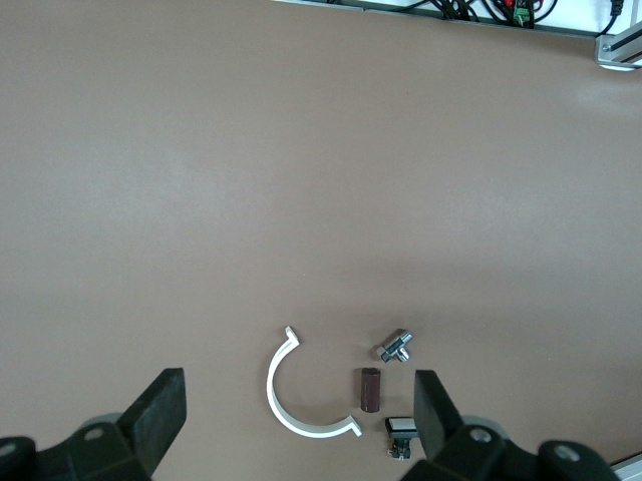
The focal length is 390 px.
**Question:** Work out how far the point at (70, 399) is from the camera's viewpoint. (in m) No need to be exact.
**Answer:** 0.58 metres, roughly.

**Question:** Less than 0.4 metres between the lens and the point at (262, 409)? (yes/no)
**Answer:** no

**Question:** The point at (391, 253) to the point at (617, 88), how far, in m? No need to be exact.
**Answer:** It's about 0.45 metres.

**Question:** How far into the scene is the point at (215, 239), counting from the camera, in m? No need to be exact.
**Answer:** The depth is 0.58 metres.

